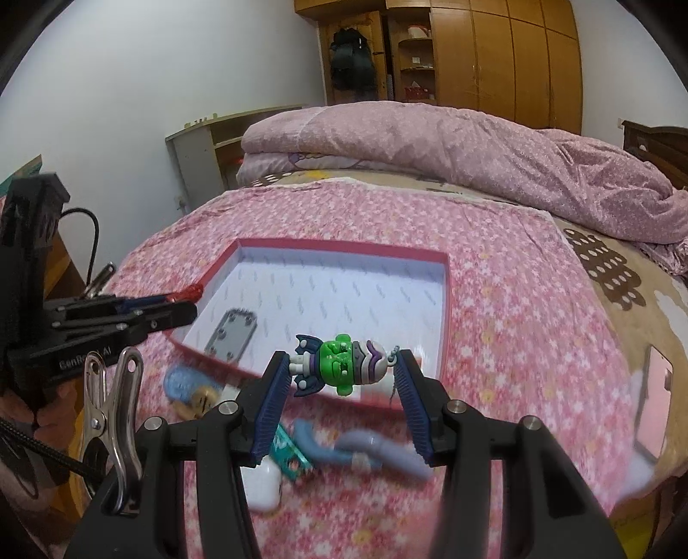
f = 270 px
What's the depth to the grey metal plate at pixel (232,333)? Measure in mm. 264mm.
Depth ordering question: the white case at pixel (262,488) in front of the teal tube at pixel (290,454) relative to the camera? Yes.
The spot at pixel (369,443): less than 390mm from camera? Yes.
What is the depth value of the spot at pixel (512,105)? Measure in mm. 1764mm.
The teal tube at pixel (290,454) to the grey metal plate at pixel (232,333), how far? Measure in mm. 143mm.
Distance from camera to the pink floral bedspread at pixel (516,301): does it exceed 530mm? No.
